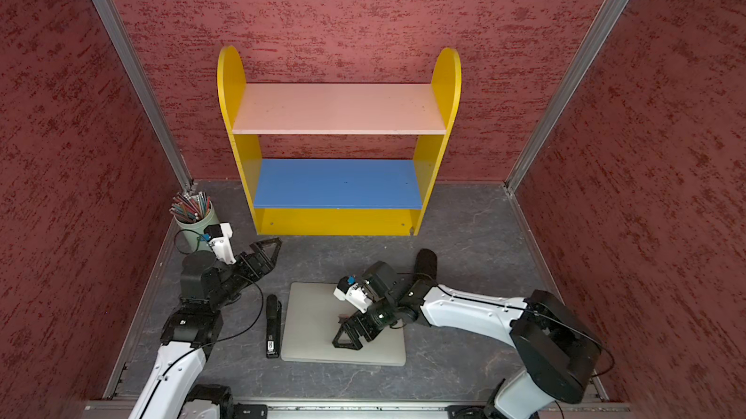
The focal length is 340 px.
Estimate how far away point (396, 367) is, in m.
0.838
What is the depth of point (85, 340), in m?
0.770
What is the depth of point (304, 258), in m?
1.036
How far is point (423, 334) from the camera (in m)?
0.887
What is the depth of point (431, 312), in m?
0.612
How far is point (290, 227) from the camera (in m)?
1.088
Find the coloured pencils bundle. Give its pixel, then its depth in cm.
(191, 207), 98.5 cm
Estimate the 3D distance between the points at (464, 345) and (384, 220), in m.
0.429
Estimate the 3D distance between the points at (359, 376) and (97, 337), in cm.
62.9
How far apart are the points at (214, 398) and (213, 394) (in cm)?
1.4
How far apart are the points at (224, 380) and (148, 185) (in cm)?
61.1
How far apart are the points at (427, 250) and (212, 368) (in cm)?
67.4
